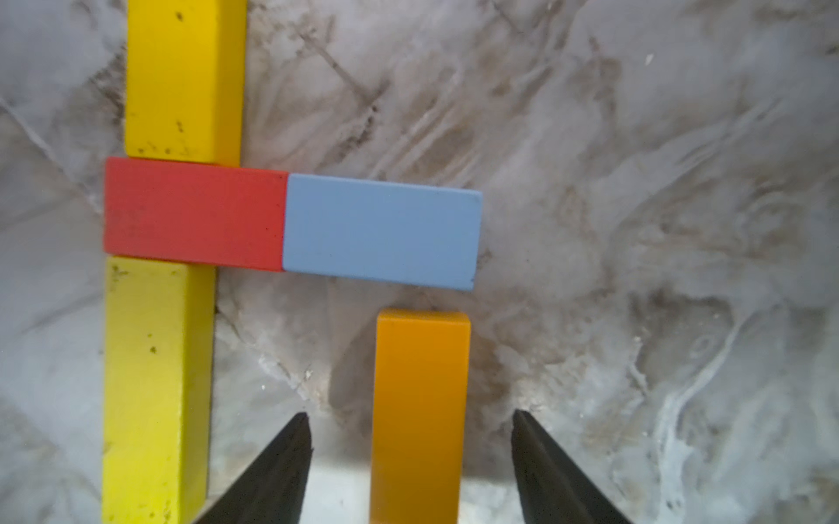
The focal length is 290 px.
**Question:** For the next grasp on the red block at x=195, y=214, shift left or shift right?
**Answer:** Left!

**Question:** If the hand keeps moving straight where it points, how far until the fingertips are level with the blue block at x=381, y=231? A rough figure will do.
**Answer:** 21 millimetres more.

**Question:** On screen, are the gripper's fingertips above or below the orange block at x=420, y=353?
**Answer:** In the picture, the gripper's fingertips are below the orange block at x=420, y=353.

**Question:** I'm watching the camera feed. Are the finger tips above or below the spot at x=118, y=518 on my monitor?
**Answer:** In the photo, the finger tips are above the spot at x=118, y=518.

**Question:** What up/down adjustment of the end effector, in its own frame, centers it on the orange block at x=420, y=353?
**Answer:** The up/down offset of the orange block at x=420, y=353 from the tool axis, in the tool frame, is 23 millimetres up.

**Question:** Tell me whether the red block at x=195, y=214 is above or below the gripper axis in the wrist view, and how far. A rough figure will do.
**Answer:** Approximately 59 millimetres up.

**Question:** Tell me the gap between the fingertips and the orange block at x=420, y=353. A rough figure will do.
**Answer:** The fingertips are 24 millimetres from the orange block at x=420, y=353.

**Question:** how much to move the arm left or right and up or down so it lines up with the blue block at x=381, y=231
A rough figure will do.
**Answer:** 10 millimetres left and 55 millimetres up to line up with the blue block at x=381, y=231.

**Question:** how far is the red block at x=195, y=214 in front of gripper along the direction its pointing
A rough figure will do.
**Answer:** Something like 25 millimetres.

